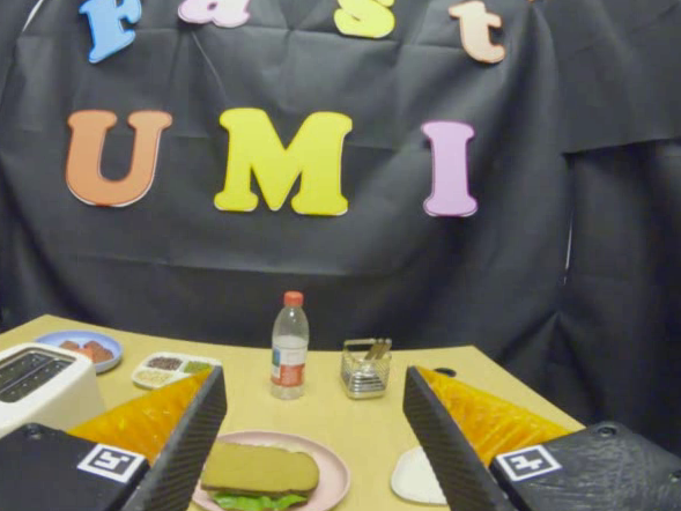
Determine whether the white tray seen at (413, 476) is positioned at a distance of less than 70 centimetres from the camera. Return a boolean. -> true
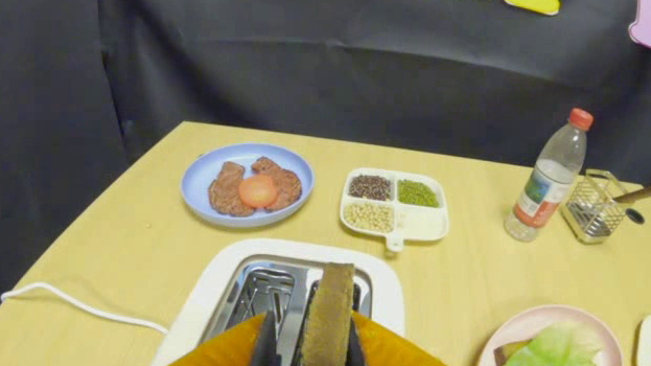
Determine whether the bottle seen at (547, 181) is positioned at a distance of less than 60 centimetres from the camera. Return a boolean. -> true
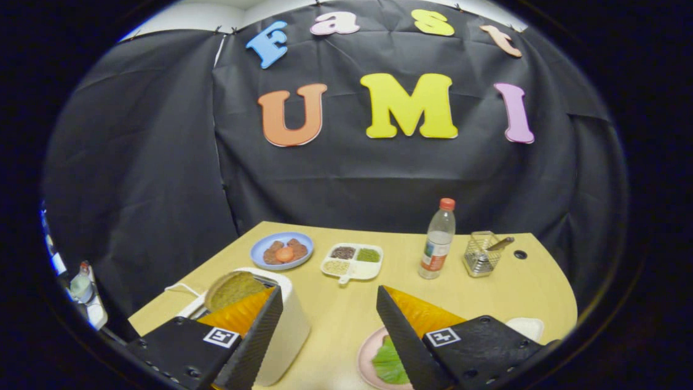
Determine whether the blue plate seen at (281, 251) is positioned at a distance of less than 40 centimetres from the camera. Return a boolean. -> false
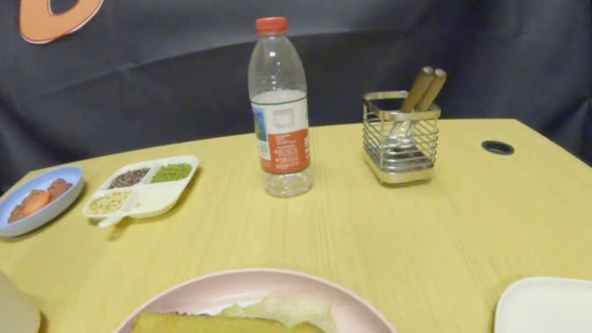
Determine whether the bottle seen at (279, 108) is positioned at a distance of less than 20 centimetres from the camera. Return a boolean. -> false
